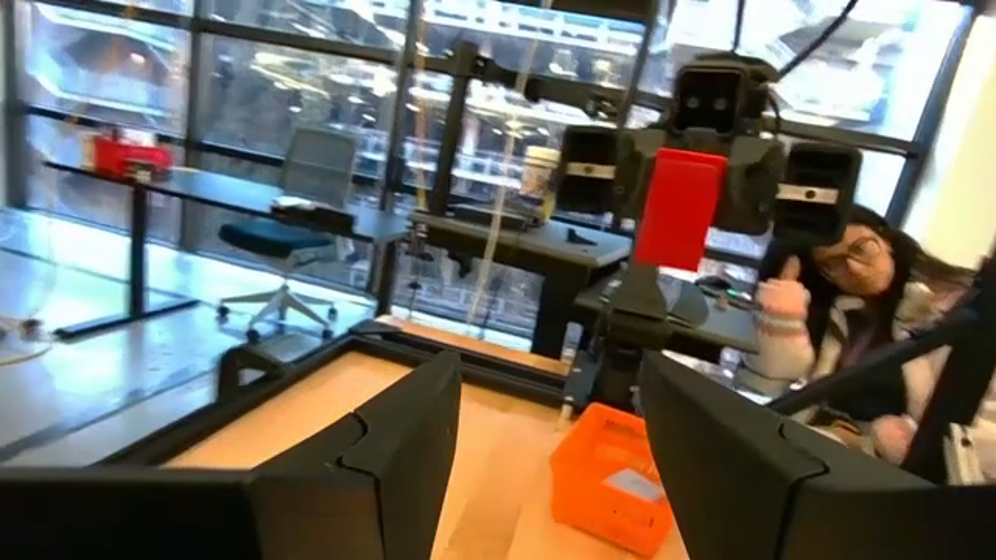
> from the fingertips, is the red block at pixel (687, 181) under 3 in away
no
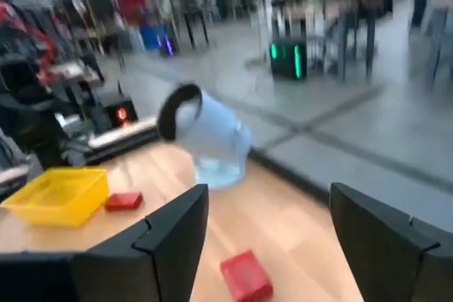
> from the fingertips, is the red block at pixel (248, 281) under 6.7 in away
no
